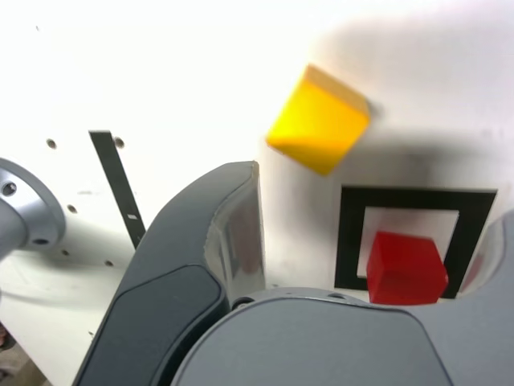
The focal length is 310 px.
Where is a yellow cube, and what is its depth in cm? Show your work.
Position in the image: (324, 118)
Endpoints: (299, 161), (343, 85)
Apparent size = √((343 - 299)² + (161 - 85)²) = 88 px
Actual size ≈ 4.9 cm
Depth = focal length × actual size / apparent size = 310 × 4.9 / 88 = 17.3 cm
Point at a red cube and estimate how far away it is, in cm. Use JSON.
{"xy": [405, 269], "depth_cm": 20.2}
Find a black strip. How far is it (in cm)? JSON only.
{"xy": [102, 138], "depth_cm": 24.2}
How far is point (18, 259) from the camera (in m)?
0.359
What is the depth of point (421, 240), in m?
0.226
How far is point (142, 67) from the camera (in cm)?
20.5
